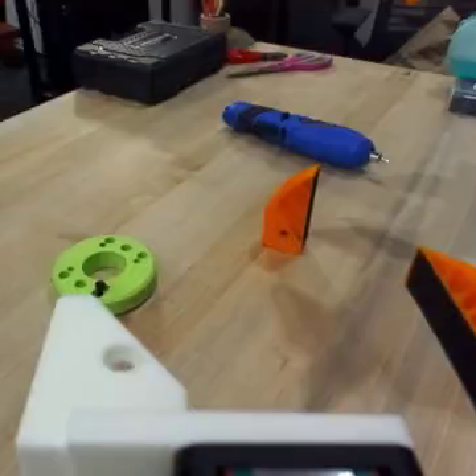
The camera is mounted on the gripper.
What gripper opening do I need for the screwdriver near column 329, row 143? roughly 44 mm
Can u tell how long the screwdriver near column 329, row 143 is roughly 212 mm
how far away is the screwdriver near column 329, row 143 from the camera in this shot roughly 562 mm
